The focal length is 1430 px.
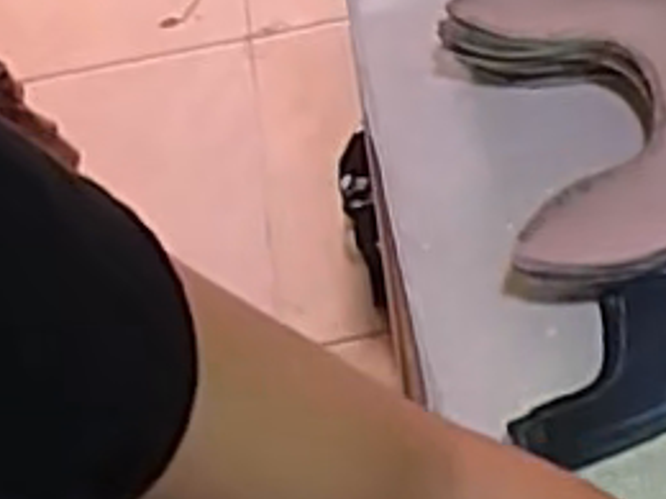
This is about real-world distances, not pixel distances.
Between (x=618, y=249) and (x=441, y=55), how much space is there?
0.166 metres

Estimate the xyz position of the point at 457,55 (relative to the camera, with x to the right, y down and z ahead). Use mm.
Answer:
(61, -97, 706)

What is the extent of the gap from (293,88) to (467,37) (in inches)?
41.85

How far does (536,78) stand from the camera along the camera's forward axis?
2.318ft

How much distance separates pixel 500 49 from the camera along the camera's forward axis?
686 millimetres

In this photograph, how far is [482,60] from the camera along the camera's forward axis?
2.282 feet

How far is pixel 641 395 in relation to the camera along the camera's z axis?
61.4 cm

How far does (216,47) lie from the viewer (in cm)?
175.5

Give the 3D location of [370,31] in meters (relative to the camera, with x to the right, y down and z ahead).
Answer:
(0.019, -0.115, 0.753)

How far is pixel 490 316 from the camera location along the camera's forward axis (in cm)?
66.4

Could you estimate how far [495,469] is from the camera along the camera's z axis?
1.291ft

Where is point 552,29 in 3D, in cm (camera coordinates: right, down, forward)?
(10.4, -10.5, 67.1)

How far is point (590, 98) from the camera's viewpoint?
70.8 cm

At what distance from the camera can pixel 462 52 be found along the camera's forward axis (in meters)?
0.691

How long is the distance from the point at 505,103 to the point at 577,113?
0.037m
